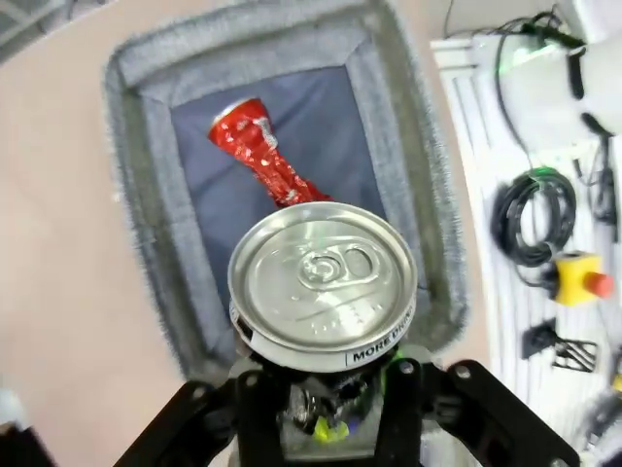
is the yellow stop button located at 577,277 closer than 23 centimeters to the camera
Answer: Nope
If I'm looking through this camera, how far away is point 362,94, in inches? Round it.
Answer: 11 inches
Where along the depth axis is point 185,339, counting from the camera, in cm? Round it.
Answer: 25 centimeters
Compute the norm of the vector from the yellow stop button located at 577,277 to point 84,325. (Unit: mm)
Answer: 664 millimeters
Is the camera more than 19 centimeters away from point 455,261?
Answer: Yep
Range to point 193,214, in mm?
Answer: 292 millimeters
